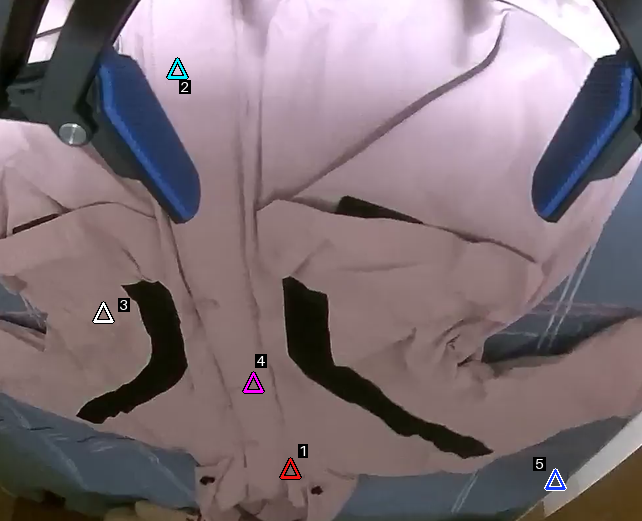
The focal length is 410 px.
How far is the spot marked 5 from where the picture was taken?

0.659 metres

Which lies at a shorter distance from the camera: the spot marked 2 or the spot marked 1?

the spot marked 2

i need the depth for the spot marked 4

0.455 metres

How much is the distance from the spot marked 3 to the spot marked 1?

0.371 metres

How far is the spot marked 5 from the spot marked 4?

0.679 metres

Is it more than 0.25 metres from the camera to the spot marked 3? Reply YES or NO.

YES

